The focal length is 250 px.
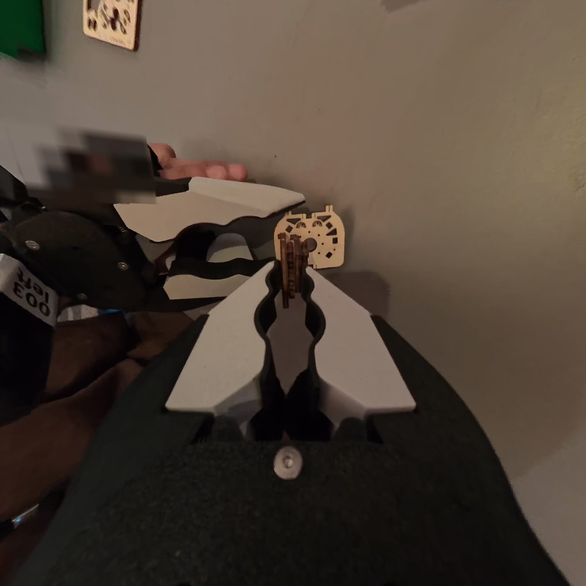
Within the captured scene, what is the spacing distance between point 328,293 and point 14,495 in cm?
26.5

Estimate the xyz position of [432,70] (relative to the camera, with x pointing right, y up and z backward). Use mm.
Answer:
(71, 113, -125)

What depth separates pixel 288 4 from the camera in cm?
15.2

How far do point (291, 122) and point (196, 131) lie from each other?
0.309 feet

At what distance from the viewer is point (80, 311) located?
0.283 m

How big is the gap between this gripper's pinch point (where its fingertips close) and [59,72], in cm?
40.0

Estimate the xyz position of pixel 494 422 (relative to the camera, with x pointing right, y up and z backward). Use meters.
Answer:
(0.117, -0.075, -0.143)

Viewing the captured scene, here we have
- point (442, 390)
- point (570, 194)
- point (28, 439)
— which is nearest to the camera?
point (442, 390)

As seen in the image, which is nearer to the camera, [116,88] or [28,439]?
[28,439]

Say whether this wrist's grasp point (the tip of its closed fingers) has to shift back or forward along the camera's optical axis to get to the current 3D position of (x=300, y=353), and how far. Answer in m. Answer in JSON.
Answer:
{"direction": "forward", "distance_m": 0.051}

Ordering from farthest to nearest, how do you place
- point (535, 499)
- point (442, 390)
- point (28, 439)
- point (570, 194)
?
1. point (28, 439)
2. point (535, 499)
3. point (570, 194)
4. point (442, 390)

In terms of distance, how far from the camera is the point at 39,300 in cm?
13.7

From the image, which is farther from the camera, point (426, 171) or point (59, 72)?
point (59, 72)

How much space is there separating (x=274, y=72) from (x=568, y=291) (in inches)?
8.35

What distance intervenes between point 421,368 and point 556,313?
102mm

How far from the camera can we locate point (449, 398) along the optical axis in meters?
0.066

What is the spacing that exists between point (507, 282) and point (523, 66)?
9.7cm

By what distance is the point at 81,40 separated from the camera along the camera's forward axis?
0.857 feet

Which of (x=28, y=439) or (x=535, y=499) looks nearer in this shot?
(x=535, y=499)

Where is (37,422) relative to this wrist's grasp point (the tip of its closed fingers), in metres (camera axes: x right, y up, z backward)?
(-0.201, -0.117, -0.042)

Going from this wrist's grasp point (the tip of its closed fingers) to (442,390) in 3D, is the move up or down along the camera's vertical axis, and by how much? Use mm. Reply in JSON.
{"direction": "down", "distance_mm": 42}

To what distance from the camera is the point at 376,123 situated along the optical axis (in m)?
0.142

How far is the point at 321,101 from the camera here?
155 mm

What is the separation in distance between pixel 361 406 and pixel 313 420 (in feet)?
0.535

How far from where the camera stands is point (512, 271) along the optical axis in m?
0.126

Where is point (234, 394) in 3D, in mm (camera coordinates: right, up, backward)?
(-16, -27, -66)

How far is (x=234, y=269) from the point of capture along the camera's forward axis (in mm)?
169
